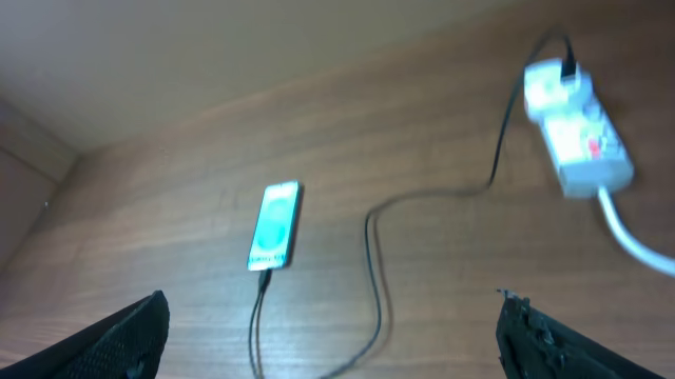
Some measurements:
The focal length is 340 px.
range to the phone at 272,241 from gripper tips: 436 millimeters
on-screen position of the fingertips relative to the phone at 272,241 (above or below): below
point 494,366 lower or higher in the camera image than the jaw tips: lower
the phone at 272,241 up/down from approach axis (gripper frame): down 217 millimeters
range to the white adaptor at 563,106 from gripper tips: 440 millimeters
